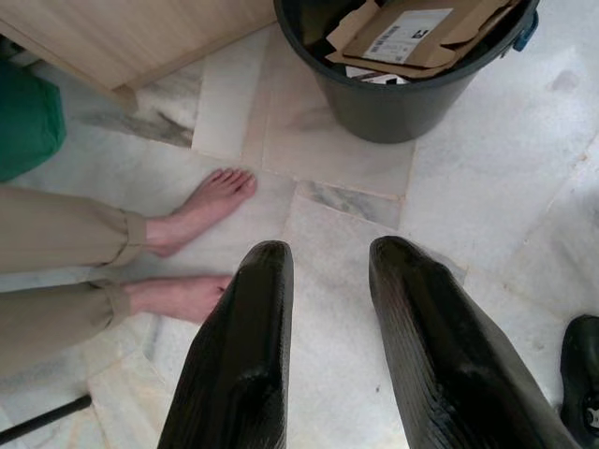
In this image, the depth of the point at (55, 330) is roughly 53.3 centimeters.
Measured from the camera, the point at (547, 337) is 59.7 centimeters away.
The depth at the point at (210, 216) is 69.6 centimeters.
In this image, the depth of the point at (162, 16) is roughly 57.6 centimeters.
The z-distance from the camera to the point at (457, 161) is 65.0 centimeters.
The distance from the point at (370, 176) to the point at (460, 155) is 15.6 centimeters.
The distance from the camera to the point at (370, 176) is 67.7 centimeters.
Measured in 3D, the distance from the point at (547, 337) to the point at (457, 161) is 31.6 centimeters.
